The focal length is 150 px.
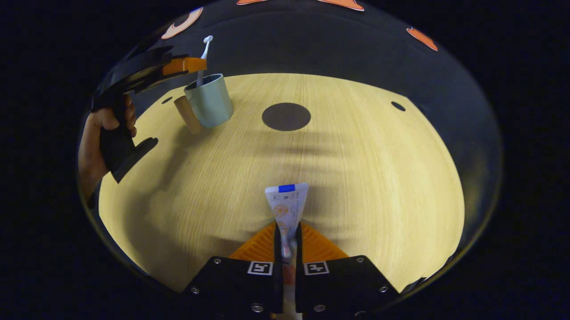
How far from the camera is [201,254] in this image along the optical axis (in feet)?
0.438

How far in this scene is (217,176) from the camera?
202mm

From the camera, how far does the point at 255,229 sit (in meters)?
0.159

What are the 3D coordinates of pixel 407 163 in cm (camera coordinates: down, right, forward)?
(-0.1, 24.0, 20.6)

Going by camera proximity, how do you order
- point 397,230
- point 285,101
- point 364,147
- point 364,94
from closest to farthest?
point 397,230 < point 364,147 < point 285,101 < point 364,94

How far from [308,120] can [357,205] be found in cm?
19.4

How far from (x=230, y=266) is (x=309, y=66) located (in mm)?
573

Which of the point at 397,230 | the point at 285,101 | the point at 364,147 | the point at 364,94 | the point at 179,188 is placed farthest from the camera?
the point at 364,94

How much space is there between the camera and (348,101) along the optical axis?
314 millimetres

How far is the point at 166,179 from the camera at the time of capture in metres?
0.198

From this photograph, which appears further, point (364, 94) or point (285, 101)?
point (364, 94)

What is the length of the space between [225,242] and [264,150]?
16.5cm

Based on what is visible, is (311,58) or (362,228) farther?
(311,58)

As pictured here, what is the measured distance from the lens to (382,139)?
23.9cm

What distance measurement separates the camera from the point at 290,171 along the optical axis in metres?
0.204

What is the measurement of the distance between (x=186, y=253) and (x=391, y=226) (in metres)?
0.303

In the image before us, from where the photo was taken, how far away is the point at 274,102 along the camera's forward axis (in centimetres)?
30.8

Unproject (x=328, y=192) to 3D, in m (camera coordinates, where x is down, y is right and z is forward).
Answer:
(0.043, 0.059, 0.185)

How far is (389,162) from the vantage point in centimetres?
20.9

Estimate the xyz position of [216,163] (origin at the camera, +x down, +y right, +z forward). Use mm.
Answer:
(-1, -112, 215)

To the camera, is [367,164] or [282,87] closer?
[367,164]

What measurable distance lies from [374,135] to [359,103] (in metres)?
0.133

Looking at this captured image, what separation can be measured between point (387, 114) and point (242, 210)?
1.374 feet
